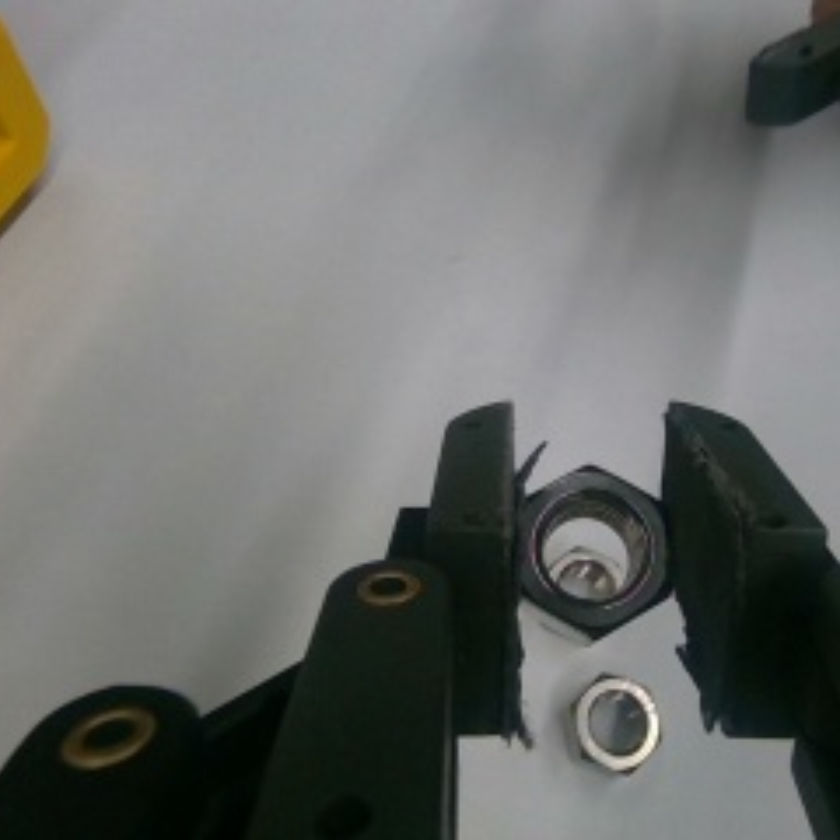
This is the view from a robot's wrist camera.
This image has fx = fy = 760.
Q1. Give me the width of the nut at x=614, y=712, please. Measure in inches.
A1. Approximately 0.8 in.

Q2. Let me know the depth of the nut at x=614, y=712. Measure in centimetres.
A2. Approximately 18.7 cm.

